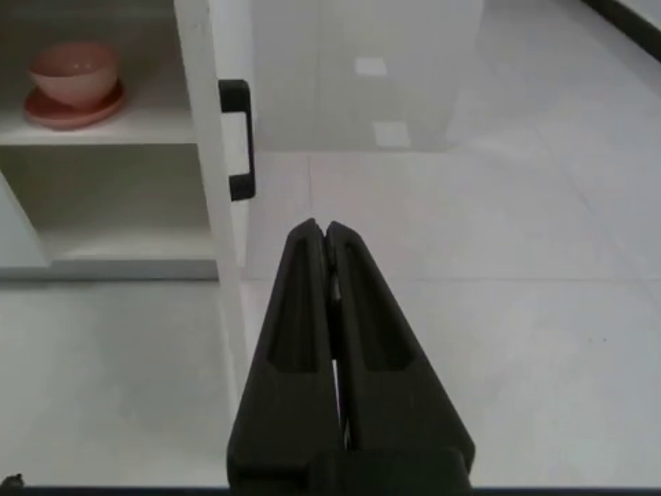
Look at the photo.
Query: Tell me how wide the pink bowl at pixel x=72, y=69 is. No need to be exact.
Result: 13 cm
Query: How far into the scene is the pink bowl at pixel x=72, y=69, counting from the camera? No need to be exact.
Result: 78 cm
